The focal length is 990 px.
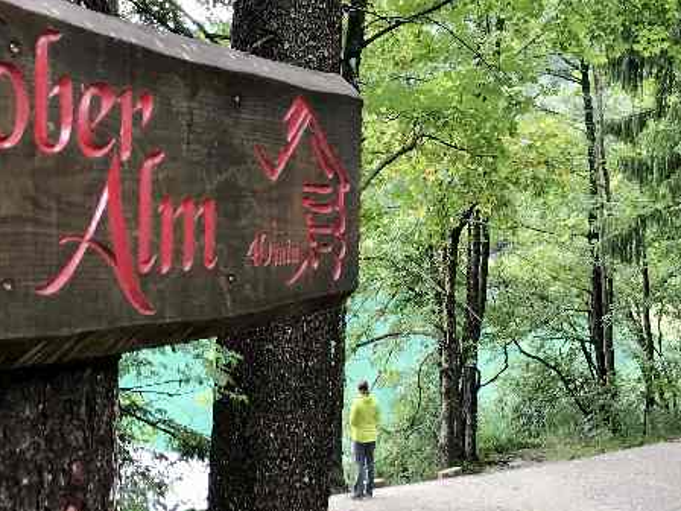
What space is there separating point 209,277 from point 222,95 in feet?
0.92

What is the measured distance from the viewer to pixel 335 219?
2.01 meters

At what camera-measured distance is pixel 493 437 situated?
918 inches

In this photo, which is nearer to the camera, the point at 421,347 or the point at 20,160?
the point at 20,160

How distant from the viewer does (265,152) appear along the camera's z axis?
1.67 meters

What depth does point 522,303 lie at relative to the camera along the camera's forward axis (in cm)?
2245

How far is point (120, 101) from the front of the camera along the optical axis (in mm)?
1263

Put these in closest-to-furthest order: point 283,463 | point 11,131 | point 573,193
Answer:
point 11,131 → point 283,463 → point 573,193

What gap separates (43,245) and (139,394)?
352cm

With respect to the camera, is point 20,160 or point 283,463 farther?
point 283,463

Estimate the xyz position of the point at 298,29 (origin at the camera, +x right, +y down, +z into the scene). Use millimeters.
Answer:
(-174, -932, 4054)

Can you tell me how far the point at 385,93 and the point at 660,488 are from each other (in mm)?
7442

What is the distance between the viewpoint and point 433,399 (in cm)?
2342

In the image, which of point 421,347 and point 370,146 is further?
point 421,347

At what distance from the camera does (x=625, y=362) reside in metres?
30.6

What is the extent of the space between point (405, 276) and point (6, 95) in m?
17.7

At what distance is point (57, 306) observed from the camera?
1165mm

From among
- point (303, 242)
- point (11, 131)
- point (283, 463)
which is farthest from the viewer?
point (283, 463)

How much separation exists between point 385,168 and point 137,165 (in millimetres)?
12704

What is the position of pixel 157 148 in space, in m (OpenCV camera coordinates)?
(-0.25, -0.15, 1.34)

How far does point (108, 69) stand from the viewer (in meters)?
1.25

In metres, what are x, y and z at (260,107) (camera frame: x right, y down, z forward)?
(-0.13, -0.25, 1.64)

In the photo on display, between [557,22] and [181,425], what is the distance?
6.28 meters
